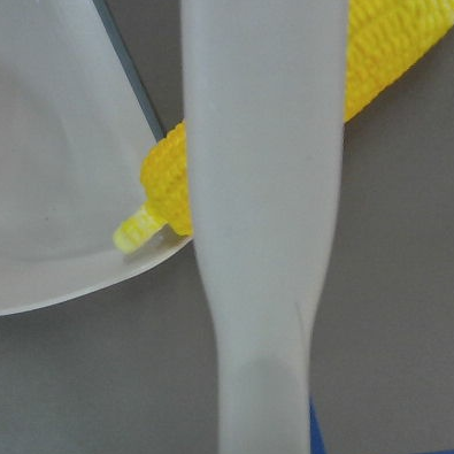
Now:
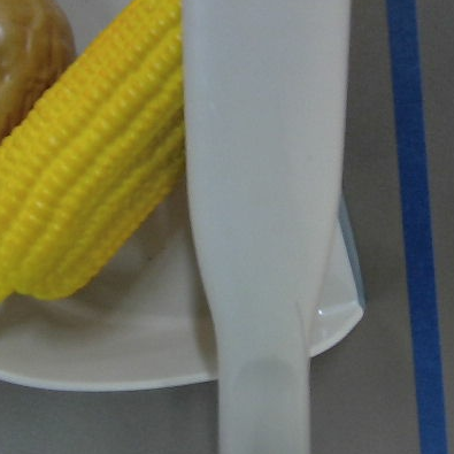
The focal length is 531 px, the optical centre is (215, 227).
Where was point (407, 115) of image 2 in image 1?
hidden
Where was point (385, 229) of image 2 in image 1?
hidden
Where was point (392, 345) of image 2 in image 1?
hidden
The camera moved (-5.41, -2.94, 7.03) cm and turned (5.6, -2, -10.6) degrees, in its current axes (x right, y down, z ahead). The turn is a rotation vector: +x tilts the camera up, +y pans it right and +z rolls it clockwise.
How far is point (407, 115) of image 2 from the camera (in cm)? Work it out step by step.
In image 1: hidden, so can't triangulate
Estimated depth: about 19.3 cm
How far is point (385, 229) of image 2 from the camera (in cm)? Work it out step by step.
In image 1: hidden, so can't triangulate
Estimated depth: about 20.0 cm
